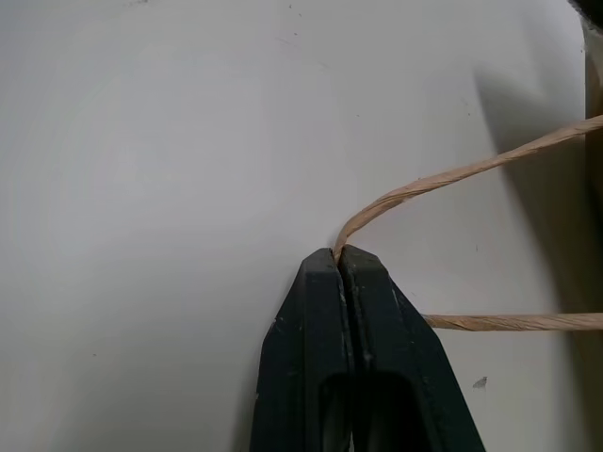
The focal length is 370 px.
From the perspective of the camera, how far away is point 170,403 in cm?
7.9

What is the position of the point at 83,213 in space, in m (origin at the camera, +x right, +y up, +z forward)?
(-0.049, 0.003, 0.083)

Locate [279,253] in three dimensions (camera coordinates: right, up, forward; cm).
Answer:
(-0.5, -0.8, 9.8)

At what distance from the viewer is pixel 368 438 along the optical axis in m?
0.065

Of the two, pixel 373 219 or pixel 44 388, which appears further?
pixel 373 219

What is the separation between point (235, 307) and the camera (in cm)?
9.0

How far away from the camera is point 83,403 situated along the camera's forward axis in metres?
0.074

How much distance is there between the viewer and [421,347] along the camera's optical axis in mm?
64

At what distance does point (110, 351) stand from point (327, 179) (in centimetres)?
7.1

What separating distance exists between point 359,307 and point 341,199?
0.148 feet

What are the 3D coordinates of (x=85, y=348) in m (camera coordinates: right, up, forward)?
(-0.045, -0.026, 0.077)

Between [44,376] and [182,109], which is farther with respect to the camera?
[182,109]

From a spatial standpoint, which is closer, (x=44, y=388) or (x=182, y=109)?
(x=44, y=388)

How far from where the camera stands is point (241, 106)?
0.351ft

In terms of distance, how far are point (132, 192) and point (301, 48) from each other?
75 millimetres

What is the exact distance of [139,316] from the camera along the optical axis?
82 millimetres

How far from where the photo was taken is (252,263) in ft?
0.311

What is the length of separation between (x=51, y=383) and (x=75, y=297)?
18 millimetres

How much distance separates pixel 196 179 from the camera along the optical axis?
9.5cm

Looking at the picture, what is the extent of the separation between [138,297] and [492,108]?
15.5 centimetres

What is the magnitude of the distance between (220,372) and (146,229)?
0.038 m
